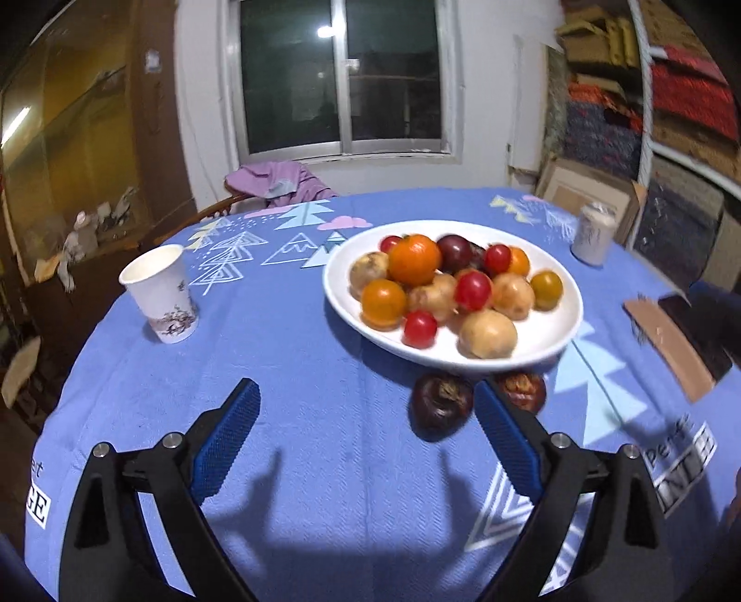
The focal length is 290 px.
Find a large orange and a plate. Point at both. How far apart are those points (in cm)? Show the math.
Large orange: pixel (415, 258), depth ≈ 22.4 cm
Plate: pixel (544, 335), depth ≈ 21.7 cm
Offset across the image ≈ 13.5 cm
Depth offset = 22.4 − 21.7 = 0.7 cm
Distance = √(offset across the image² + depth offset²) = √(13.5² + 0.7²) = 13.5 cm
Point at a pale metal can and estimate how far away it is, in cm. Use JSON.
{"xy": [598, 222], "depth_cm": 29.6}
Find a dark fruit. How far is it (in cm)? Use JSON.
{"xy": [441, 406], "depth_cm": 16.1}
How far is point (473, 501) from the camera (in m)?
0.128
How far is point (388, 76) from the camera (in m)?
1.100
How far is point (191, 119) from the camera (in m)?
0.948
